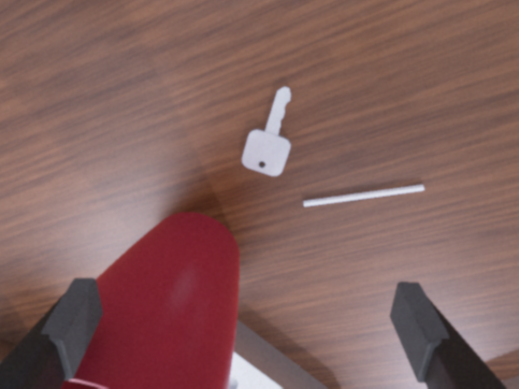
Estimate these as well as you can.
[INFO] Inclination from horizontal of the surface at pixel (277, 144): 0 deg
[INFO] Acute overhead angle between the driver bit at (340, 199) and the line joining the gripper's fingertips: 15 deg
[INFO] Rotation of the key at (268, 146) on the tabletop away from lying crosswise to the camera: 74 deg
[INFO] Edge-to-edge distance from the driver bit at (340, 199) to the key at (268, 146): 21 millimetres
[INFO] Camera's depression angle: 60 deg
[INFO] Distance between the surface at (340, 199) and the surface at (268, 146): 49 millimetres
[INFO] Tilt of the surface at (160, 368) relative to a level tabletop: 88 deg
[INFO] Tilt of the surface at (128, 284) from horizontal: 85 deg
